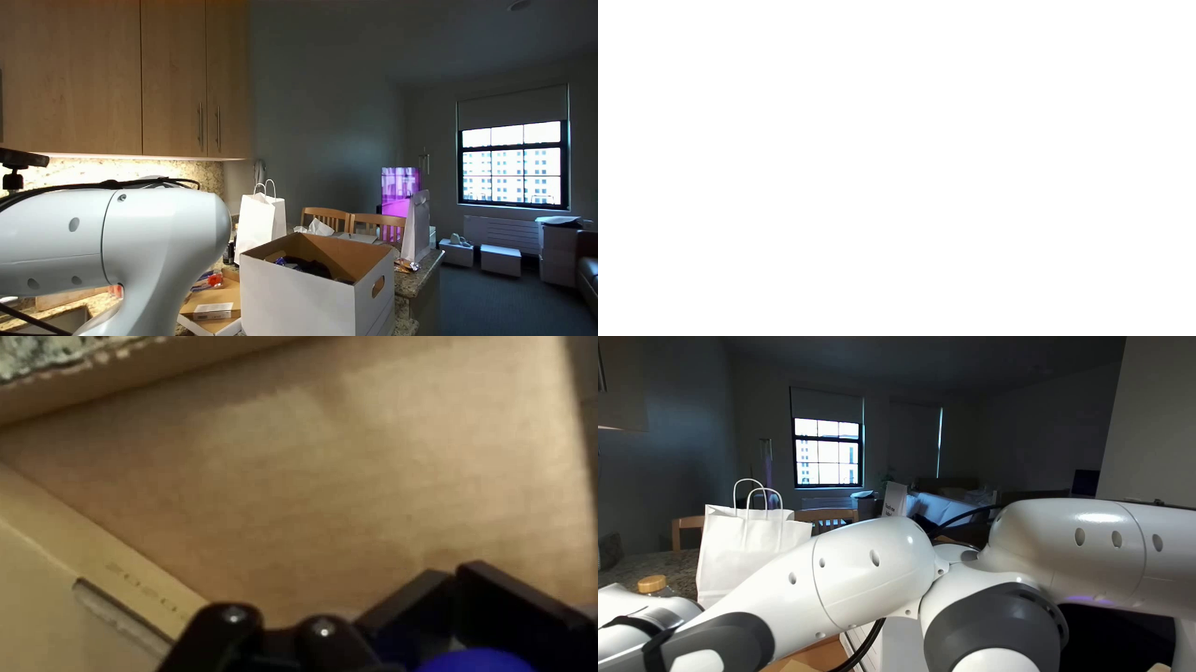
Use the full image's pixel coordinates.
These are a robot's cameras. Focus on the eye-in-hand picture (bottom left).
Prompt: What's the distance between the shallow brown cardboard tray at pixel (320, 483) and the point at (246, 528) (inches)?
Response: 1in

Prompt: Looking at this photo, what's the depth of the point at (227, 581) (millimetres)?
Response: 194mm

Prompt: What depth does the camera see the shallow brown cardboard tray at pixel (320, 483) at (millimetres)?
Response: 180mm

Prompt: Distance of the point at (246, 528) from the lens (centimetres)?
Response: 19cm

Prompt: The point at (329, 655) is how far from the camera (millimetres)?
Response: 113mm

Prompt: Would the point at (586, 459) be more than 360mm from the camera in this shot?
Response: no

